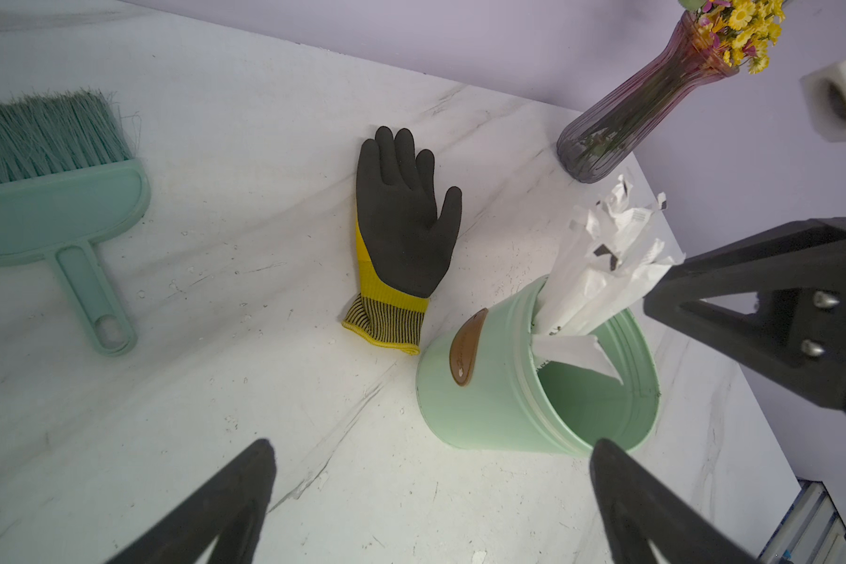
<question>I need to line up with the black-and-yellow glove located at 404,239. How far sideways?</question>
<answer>3.3 centimetres to the left</answer>
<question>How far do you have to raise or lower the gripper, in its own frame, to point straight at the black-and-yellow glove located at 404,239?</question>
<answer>2.6 centimetres down</answer>
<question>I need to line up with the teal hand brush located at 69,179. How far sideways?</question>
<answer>26.2 centimetres to the left</answer>
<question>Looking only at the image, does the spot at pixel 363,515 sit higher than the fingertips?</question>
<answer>no</answer>
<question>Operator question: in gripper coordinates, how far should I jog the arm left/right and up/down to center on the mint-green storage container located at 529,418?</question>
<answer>5.2 centimetres to the right and 5.7 centimetres down</answer>
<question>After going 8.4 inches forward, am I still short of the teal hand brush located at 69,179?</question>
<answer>no</answer>
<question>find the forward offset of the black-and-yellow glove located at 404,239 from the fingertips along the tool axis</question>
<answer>24.5 centimetres</answer>
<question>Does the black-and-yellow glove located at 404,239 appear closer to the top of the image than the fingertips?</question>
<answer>yes</answer>
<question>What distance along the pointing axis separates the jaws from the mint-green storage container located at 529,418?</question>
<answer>6.2 centimetres</answer>
